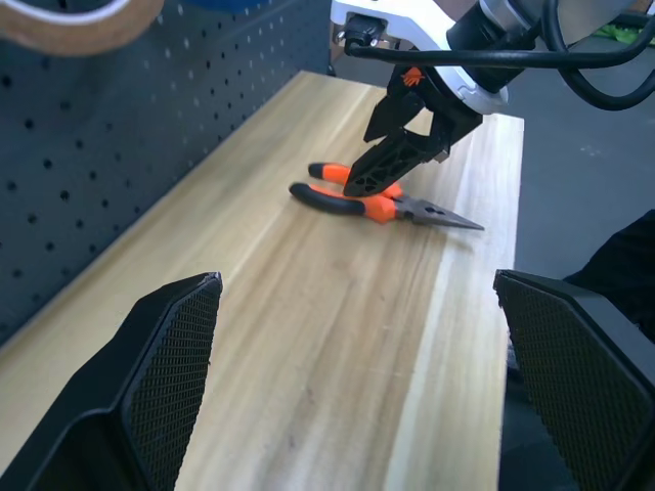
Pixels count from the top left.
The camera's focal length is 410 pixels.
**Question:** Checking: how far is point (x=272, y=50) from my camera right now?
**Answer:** 439 millimeters.

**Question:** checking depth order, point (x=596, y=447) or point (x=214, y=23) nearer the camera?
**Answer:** Point (x=596, y=447).

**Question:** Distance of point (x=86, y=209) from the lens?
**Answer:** 266 millimeters.

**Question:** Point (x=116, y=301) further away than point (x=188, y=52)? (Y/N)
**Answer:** N.

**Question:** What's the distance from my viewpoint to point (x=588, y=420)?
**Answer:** 68 millimeters.

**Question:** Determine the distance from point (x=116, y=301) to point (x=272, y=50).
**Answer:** 317 millimeters.

